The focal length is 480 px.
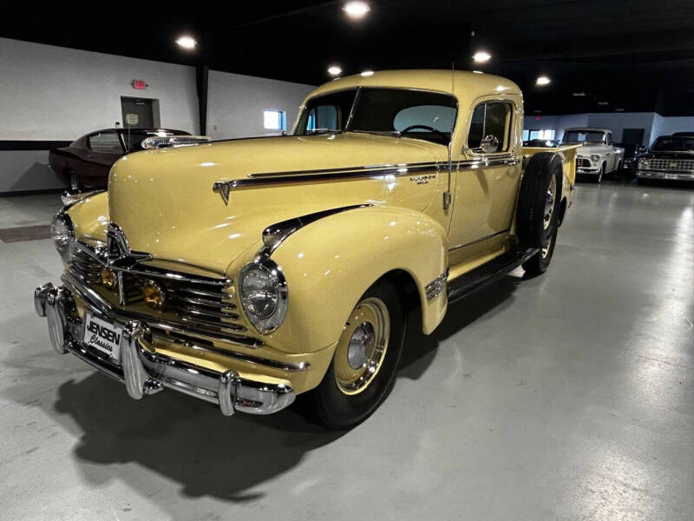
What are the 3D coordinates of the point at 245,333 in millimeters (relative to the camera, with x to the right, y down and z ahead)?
(-389, 280, 1831)

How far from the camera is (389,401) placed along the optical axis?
2521 mm

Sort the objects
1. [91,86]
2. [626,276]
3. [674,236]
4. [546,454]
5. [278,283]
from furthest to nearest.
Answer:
[91,86] → [674,236] → [626,276] → [546,454] → [278,283]

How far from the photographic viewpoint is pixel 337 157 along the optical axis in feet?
8.34

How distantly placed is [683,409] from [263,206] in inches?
93.9

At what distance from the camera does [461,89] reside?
3.30 m

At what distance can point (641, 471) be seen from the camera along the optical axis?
202 centimetres

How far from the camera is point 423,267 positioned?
7.71ft

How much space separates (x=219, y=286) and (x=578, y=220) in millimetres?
7560

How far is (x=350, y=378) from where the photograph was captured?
90.8 inches

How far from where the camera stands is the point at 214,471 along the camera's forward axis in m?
1.99

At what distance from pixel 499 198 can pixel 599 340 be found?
4.14 ft

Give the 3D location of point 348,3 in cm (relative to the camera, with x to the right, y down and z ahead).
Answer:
(2, -367, 686)

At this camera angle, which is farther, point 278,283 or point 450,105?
point 450,105

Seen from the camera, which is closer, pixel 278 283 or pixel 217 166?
pixel 278 283

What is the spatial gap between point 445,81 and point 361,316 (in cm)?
197

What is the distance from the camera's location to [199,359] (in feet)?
6.16

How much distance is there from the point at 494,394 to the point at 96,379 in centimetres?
222

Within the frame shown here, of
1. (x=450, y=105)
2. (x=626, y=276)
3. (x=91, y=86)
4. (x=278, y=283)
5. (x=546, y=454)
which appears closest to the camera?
(x=278, y=283)

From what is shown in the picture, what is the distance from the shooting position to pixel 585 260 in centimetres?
546

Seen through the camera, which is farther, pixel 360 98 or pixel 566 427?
pixel 360 98

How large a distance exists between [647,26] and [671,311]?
30.9 ft

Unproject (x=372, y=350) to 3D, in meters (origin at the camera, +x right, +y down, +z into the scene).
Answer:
(0.13, 0.45, 2.38)
